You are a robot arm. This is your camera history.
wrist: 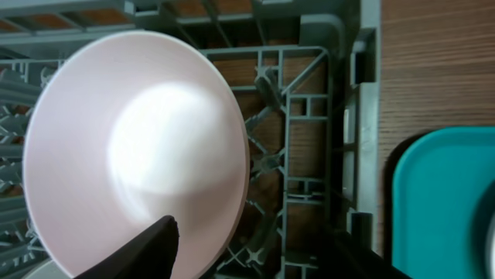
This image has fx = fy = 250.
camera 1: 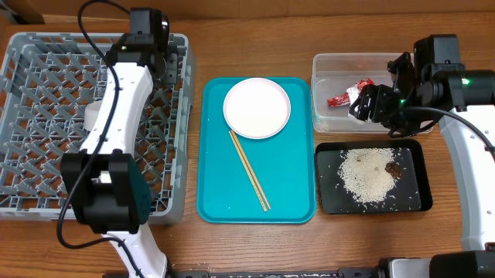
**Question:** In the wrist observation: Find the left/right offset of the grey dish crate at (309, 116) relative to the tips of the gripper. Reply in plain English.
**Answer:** Close to 53 mm to the right.

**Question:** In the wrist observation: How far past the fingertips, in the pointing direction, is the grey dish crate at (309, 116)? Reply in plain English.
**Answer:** About 131 mm.

